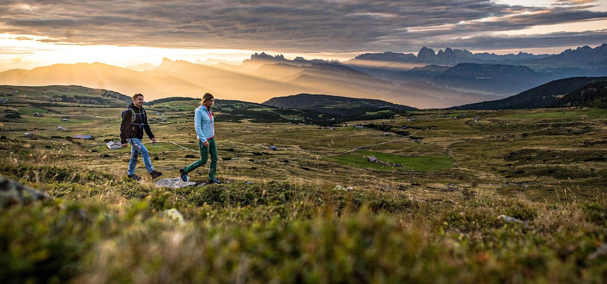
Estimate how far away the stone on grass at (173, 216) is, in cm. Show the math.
Edge pixels: (163, 211), (184, 223)
Physical span ≈ 41.7 cm
Apparent span = √((184 - 163)² + (223 - 211)²) = 24 px
Focal length ≈ 340 px
Distance = focal length · physical span / apparent span = 340 · 41.7 / 24 = 590.8 cm
